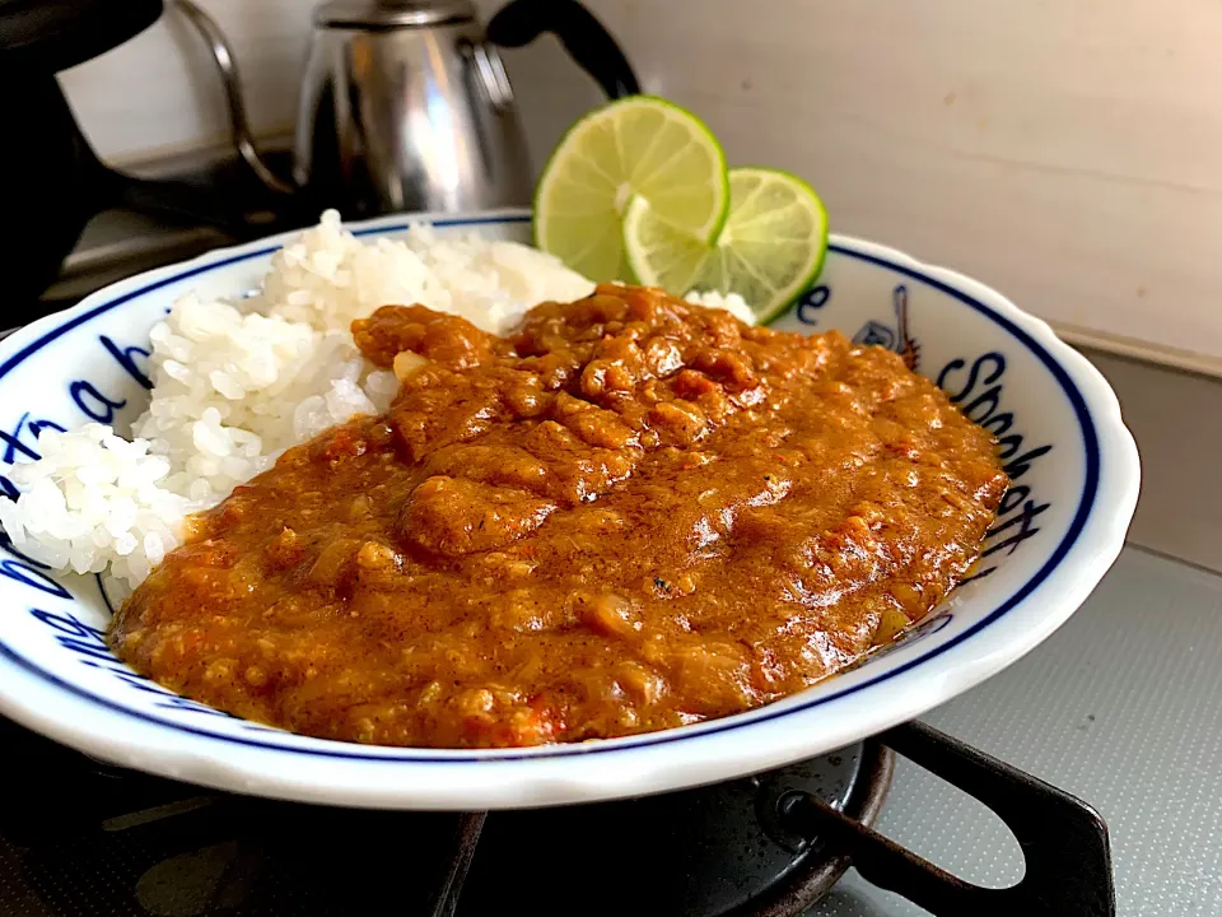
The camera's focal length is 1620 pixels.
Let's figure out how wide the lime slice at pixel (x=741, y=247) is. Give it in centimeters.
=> From the image, the width of the lime slice at pixel (x=741, y=247) is estimated at 4.8 cm.
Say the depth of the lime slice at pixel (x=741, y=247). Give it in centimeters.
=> From the viewpoint of this photo, the lime slice at pixel (x=741, y=247) is 39.0 cm away.
